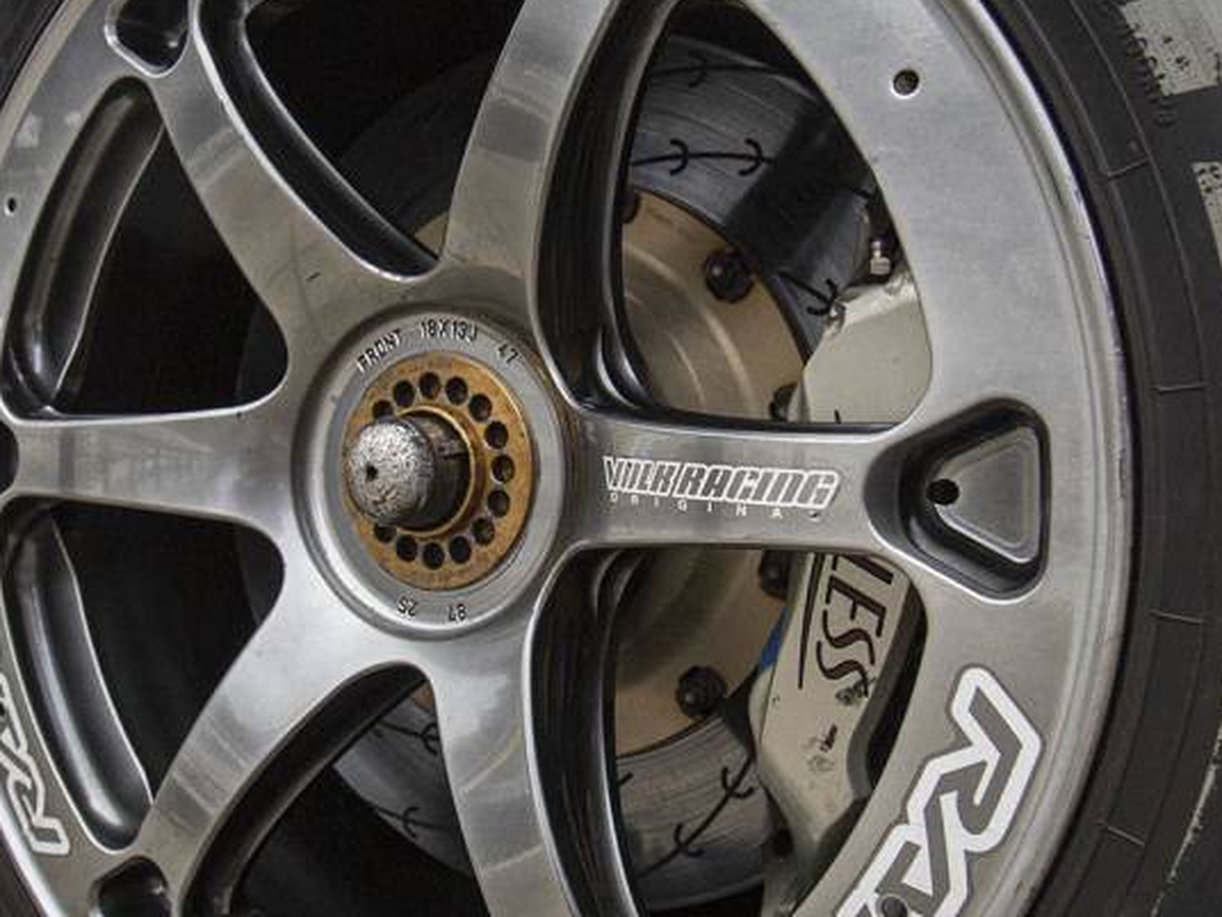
In reality, the center lock hub nut seen at (436, 471) is 7.8 cm wide.
The straight-line distance between the silver wheel spoke seen at (541, 138) and the brake caliper seen at (835, 607) is 18.3 cm.
